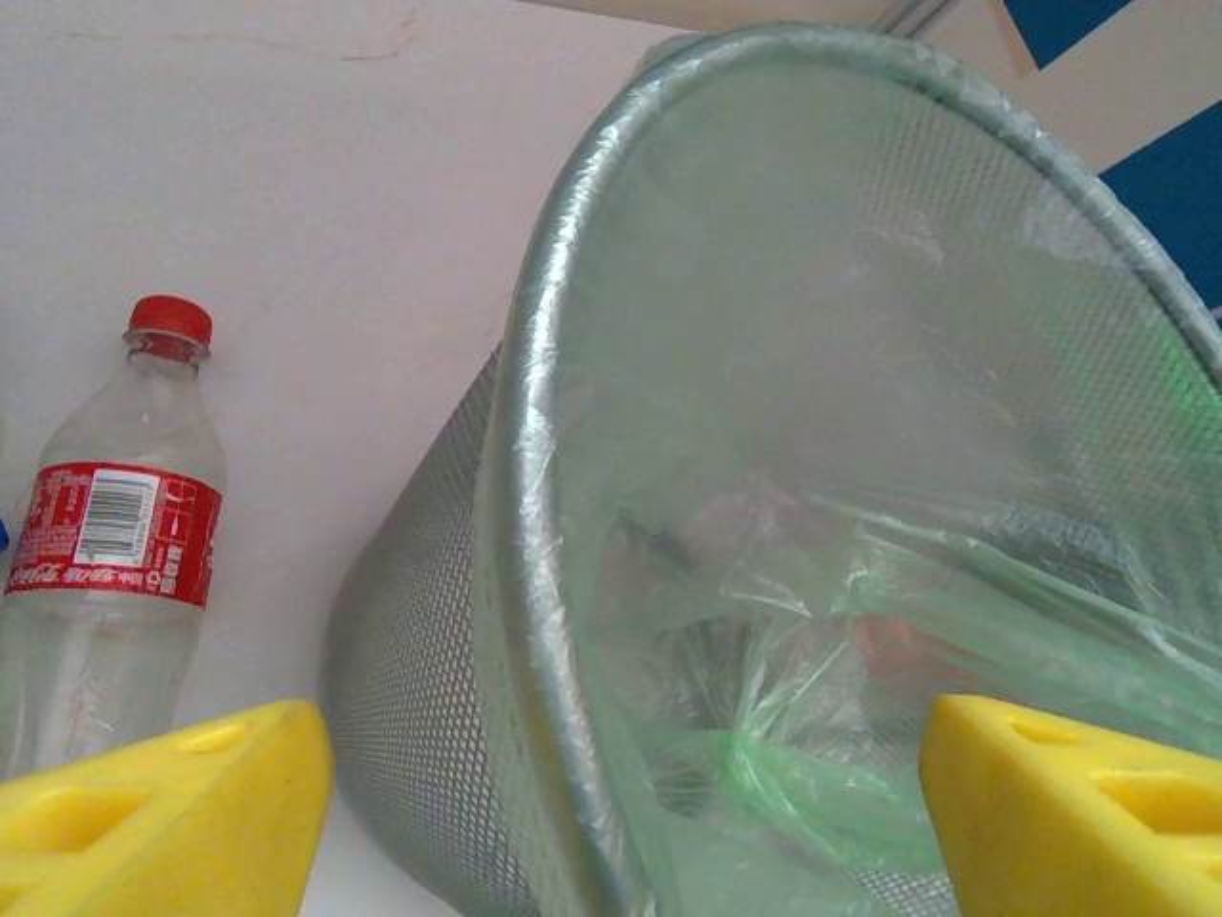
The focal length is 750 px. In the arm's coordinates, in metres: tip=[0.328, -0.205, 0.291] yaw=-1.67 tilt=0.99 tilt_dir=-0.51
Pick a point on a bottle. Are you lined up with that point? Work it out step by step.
Bottle: pixel (111, 562)
Spot straight below the gripper: (621, 737)
Gap right in the picture ≈ -0.075 m
Gap up in the picture ≈ 0.065 m
Picture right, in the arm's axes = (cos(yaw), sin(yaw)) = (cos(-1.67), sin(-1.67)) = (-0.099, -0.995)
Picture up, in the arm's axes = (-sin(yaw), cos(yaw)) = (0.995, -0.099)
Move = gap right * picture right + gap up * picture up = -0.075 * (-0.099, -0.995) + 0.065 * (0.995, -0.099) = (0.072, 0.068) m
Goal = tip + move = (0.328, -0.205) + (0.072, 0.068) = (0.400, -0.137) m
Distance to move = sqrt(0.072^2 + 0.068^2) = 0.099 m
Lined up (within 0.02 m)? 0.099 >= 0.02, so no
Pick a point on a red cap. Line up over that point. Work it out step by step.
Red cap: pixel (159, 314)
Spot straight below the gripper: (621, 737)
Gap right in the picture ≈ -0.083 m
Gap up in the picture ≈ 0.172 m
Picture right, in the arm's axes = (cos(yaw), sin(yaw)) = (cos(-1.67), sin(-1.67)) = (-0.099, -0.995)
Picture up, in the arm's axes = (-sin(yaw), cos(yaw)) = (0.995, -0.099)
Move = gap right * picture right + gap up * picture up = -0.083 * (-0.099, -0.995) + 0.172 * (0.995, -0.099) = (0.179, 0.066) m
Goal = tip + move = (0.328, -0.205) + (0.179, 0.066) = (0.507, -0.139) m
Distance to move = sqrt(0.179^2 + 0.066^2) = 0.191 m
Lined up before the move (within 0.02 m)? 0.191 >= 0.02, so no
